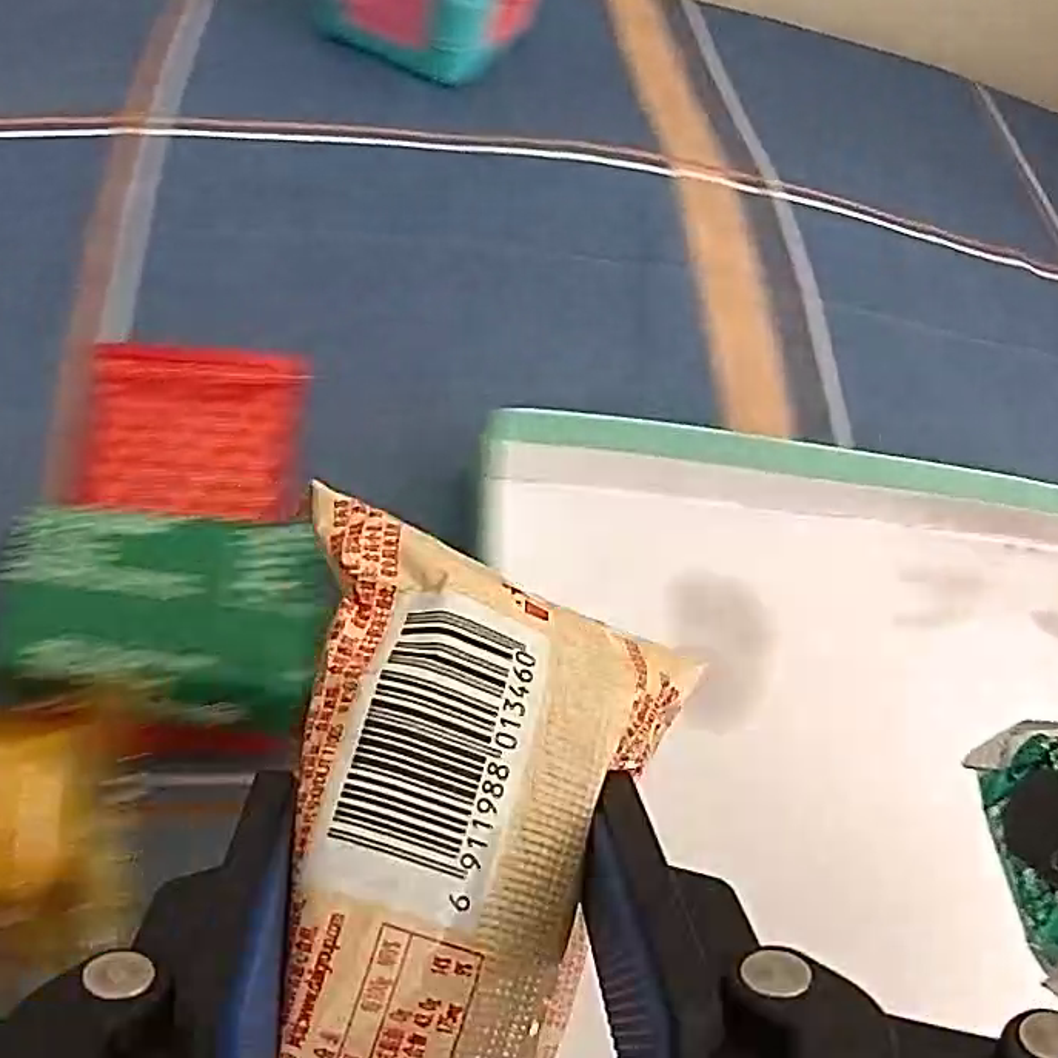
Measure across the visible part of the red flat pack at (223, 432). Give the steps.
True size ≈ 6.1 cm
Opposite edges: (84, 421), (299, 439)
Size in the image = √((299 - 84)² + (439 - 421)²) = 216 px
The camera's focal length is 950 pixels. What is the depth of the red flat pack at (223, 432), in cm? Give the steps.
Distance from the camera = focal length · true size / size in the image = 950 · 6.1 / 216 = 26.8 cm
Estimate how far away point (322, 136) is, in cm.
31.8
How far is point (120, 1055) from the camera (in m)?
0.071
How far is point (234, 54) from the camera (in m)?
0.334
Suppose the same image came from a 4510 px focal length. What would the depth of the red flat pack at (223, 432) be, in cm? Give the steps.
Distance from the camera = focal length · true size / size in the image = 4510 · 6.1 / 216 = 127.4 cm
